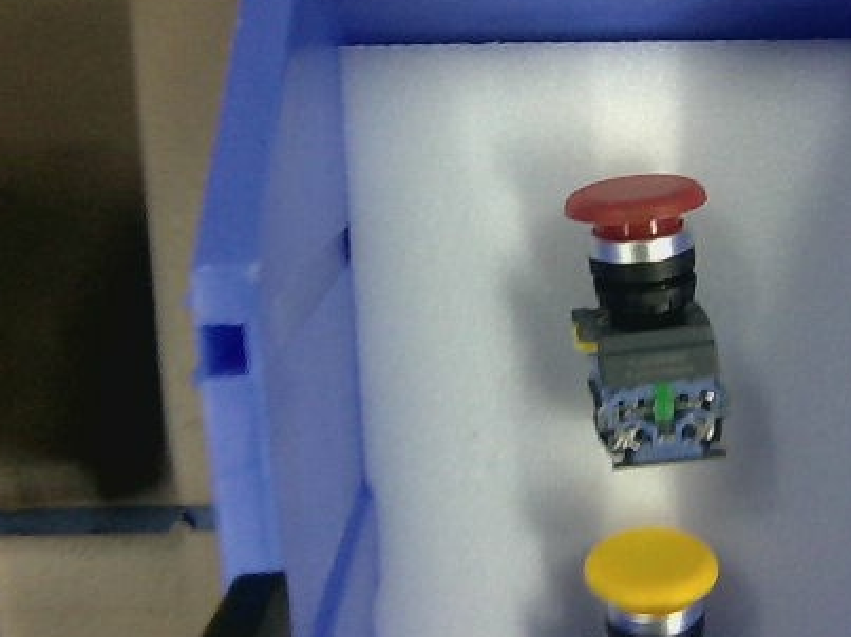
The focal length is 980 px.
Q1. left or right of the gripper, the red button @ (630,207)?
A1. right

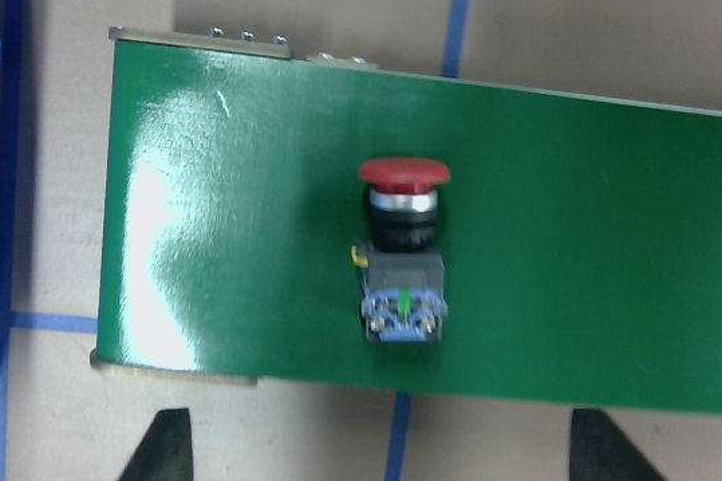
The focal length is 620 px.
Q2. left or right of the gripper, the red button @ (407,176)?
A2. right

